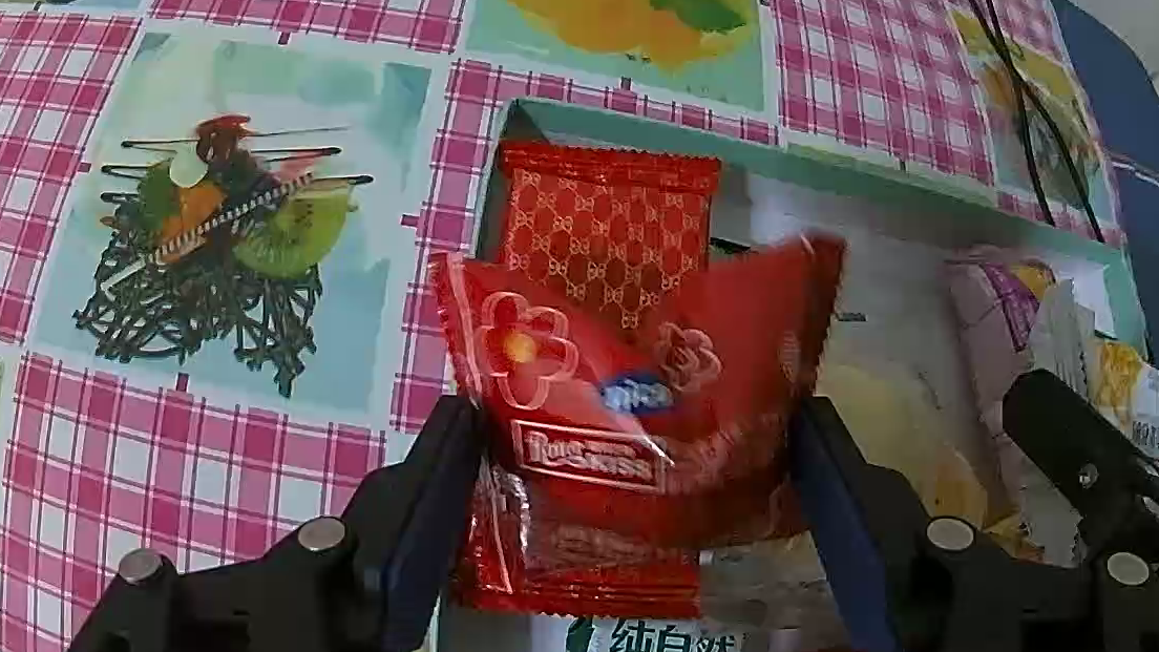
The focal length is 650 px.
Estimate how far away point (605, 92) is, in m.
0.22
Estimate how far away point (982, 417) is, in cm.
20.1
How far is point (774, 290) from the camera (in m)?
0.11
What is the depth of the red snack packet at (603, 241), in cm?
16.5
